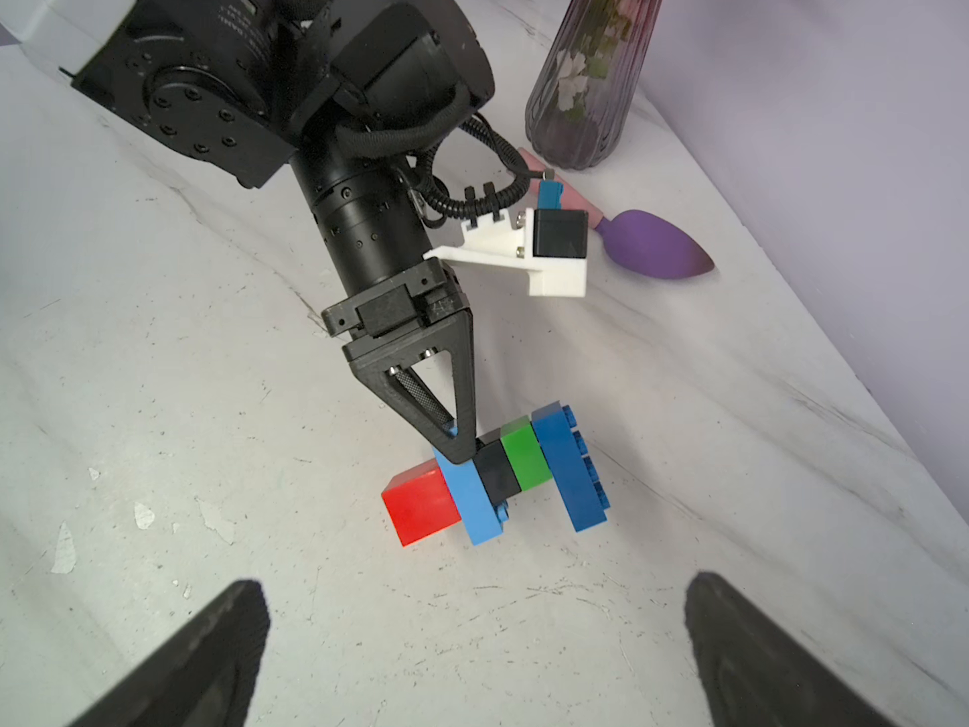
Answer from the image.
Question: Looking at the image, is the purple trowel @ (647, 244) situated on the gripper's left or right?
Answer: Right

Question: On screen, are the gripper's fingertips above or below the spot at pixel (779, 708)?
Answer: Above

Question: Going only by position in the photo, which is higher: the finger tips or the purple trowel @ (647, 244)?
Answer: The purple trowel @ (647, 244)

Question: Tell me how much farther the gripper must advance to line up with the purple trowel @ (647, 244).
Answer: Around 0.371 m

